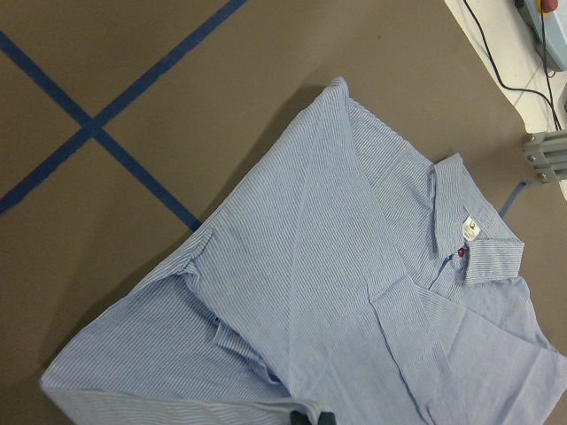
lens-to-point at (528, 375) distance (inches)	21.1
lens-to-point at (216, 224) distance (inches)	13.8
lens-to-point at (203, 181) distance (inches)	13.8
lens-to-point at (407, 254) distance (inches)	18.1
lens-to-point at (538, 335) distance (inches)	22.1
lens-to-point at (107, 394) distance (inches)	11.8
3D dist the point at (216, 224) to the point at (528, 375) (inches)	18.3
